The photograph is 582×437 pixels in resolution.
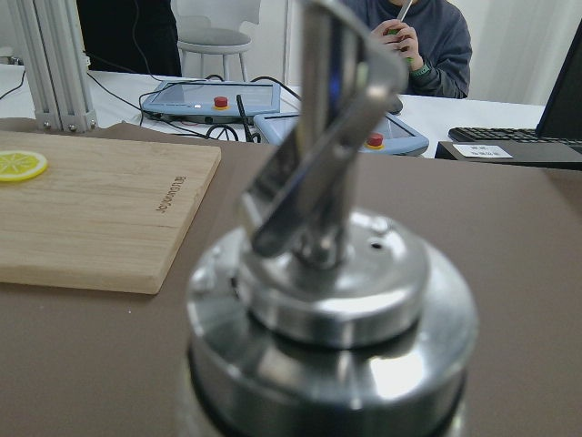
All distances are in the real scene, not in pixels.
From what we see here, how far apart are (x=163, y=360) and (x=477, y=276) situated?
0.250 meters

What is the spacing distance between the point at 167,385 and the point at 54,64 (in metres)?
0.433

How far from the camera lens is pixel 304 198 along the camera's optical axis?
121 mm

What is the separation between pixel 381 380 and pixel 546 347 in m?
0.222

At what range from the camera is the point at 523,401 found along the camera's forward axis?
0.246 metres

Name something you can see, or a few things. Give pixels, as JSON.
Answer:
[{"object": "operator", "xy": [418, 41]}]

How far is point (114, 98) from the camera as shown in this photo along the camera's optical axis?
1009 millimetres

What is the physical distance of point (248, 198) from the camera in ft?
0.453

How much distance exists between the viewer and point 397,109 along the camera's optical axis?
1013 mm

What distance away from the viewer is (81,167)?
43.1 cm

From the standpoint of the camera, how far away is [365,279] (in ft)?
0.428

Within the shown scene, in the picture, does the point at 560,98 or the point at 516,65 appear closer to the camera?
the point at 560,98

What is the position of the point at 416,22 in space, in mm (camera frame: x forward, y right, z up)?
(1338, 398, 620)

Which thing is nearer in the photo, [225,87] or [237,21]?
[225,87]

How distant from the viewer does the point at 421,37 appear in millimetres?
1351

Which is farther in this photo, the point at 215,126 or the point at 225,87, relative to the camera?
the point at 225,87

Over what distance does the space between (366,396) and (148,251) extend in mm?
242

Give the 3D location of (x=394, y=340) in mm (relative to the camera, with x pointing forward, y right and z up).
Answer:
(130, 32, -38)
